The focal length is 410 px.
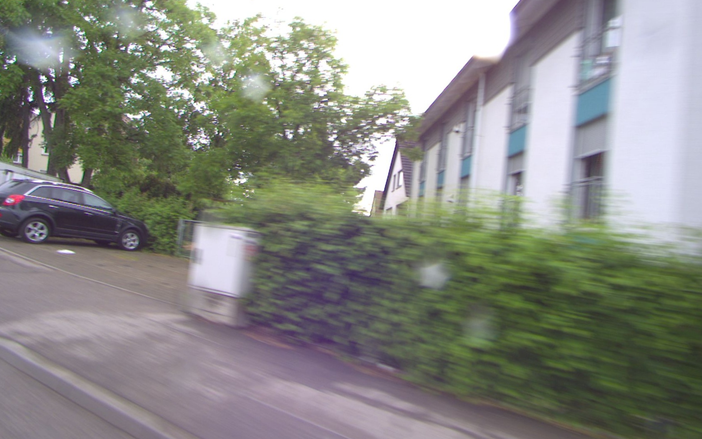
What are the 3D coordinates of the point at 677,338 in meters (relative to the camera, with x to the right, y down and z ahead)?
(2.70, 0.95, 3.49)

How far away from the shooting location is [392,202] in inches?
1423

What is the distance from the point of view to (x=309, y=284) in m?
5.02

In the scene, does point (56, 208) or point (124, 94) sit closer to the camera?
point (56, 208)

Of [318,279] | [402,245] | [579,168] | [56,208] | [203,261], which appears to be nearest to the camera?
[402,245]

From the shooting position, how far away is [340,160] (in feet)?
54.2

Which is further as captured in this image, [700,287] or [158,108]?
[158,108]

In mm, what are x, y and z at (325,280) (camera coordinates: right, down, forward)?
(-308, 719, 4981)

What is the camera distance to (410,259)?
4403 millimetres

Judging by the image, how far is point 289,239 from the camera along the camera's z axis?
5.19 metres

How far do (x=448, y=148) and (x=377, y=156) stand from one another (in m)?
3.03

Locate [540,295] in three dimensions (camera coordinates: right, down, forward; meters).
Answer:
(1.81, 0.69, 3.98)

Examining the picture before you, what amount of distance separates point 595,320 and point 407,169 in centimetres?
2811

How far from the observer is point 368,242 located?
469 cm

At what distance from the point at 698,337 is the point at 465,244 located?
194 cm

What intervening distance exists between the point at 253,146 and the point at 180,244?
173 inches

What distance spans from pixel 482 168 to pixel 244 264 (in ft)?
34.0

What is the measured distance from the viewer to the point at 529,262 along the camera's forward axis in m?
3.84

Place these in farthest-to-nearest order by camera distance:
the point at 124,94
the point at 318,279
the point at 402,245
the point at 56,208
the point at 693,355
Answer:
the point at 124,94
the point at 56,208
the point at 318,279
the point at 402,245
the point at 693,355

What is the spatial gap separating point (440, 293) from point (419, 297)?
0.30m

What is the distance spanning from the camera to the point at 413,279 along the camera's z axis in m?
4.40

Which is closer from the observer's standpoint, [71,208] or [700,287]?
[700,287]

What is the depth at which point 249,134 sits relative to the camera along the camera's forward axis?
49.7ft
